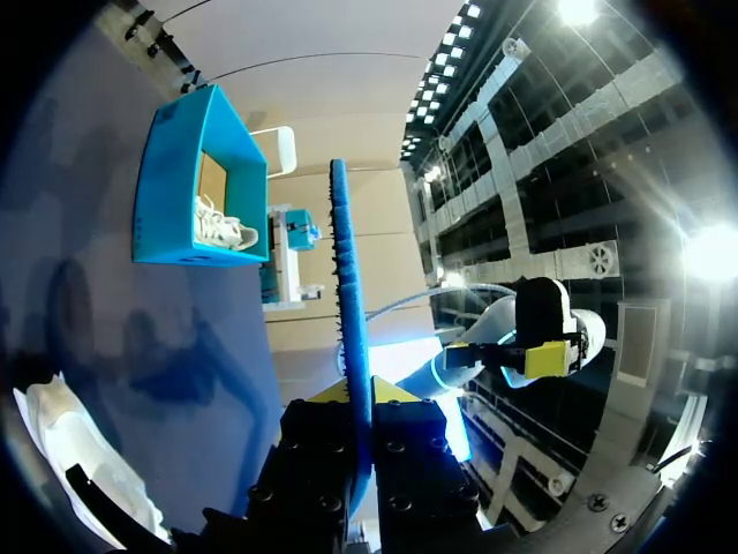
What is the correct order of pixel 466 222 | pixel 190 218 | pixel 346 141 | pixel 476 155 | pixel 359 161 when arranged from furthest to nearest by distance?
pixel 466 222
pixel 476 155
pixel 359 161
pixel 346 141
pixel 190 218

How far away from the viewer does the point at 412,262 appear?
2.407 m

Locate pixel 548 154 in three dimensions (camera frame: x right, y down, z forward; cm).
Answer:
(298.5, -211.2, 274.7)

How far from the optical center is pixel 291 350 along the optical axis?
2.111 metres

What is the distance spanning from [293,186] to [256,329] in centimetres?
206.3

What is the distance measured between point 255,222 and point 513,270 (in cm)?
474.6

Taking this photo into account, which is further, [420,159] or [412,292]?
[420,159]

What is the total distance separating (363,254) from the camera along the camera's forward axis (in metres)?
2.380

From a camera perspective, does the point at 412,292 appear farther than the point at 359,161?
No

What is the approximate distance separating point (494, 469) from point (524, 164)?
7034mm

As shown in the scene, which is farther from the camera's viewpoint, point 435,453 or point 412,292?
point 412,292

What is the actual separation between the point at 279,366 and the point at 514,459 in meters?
5.593

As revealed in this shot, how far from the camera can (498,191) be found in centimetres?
411.3

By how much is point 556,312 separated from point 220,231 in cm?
55.3

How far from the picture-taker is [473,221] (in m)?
5.110

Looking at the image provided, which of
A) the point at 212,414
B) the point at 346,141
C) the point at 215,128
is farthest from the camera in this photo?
the point at 346,141

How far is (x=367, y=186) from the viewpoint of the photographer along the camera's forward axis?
254.2 centimetres

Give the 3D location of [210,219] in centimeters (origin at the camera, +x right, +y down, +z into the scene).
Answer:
(-29.6, -11.9, 38.4)

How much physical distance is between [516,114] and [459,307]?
15.438 feet

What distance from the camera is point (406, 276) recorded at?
2368 mm

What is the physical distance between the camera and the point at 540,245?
3.453 meters

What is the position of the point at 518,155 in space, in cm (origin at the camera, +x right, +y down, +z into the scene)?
(277.6, -233.1, 337.4)

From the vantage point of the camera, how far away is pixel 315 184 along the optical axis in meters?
2.472
